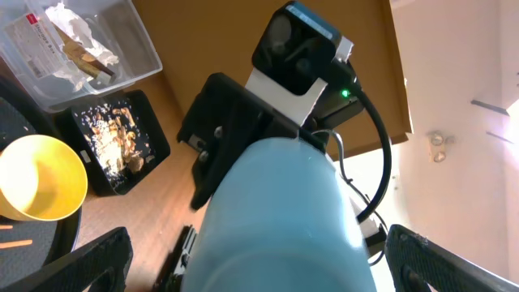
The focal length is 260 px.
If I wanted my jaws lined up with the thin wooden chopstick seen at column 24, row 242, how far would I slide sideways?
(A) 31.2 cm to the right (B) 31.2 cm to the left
B
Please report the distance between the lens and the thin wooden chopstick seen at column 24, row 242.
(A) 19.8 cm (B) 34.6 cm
B
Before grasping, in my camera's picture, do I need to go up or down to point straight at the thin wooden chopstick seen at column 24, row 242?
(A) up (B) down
B
